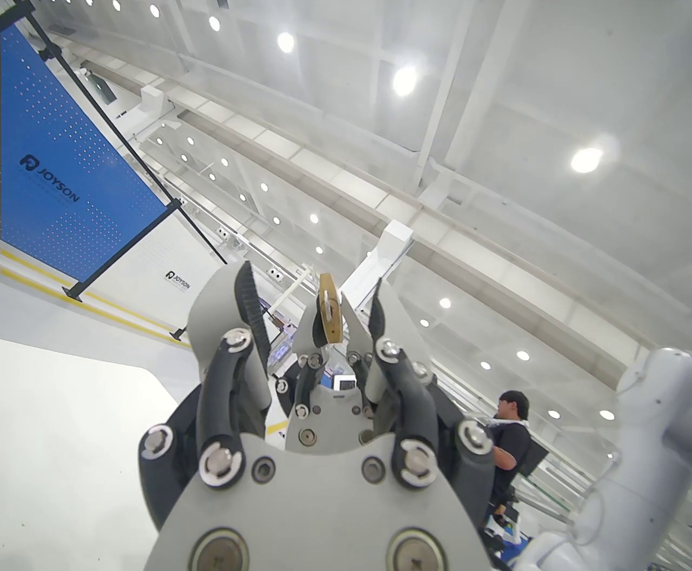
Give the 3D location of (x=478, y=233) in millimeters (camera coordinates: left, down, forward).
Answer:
(-2602, -954, 4391)

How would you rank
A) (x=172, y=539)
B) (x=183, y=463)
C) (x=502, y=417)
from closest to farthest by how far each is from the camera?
(x=172, y=539), (x=183, y=463), (x=502, y=417)

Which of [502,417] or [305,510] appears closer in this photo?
[305,510]

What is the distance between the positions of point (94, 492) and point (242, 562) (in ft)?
1.276

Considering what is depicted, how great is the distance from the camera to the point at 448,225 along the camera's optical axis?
14.763ft

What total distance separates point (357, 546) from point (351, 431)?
0.079 m

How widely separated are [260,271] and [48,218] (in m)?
5.186

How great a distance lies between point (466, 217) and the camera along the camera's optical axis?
4.427 metres

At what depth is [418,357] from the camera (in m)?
0.097

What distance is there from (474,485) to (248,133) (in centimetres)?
701.6

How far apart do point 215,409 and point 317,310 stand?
0.097 meters

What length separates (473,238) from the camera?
4399 millimetres

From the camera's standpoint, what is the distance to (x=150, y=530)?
0.300 m

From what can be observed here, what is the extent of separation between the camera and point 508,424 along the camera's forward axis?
1369 millimetres

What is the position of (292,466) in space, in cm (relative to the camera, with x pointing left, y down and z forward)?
(1.0, 4.8, 6.8)

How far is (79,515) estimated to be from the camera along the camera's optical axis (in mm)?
238

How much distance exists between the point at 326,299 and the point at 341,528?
118 mm

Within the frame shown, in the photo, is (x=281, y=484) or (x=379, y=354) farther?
(x=379, y=354)

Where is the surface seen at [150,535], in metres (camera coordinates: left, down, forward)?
(0.223, 0.311, 0.294)

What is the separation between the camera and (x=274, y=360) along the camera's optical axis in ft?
16.357

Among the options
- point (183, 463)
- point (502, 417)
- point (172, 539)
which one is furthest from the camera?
point (502, 417)

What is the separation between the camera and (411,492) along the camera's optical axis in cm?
6.2

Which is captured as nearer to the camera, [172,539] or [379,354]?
[172,539]
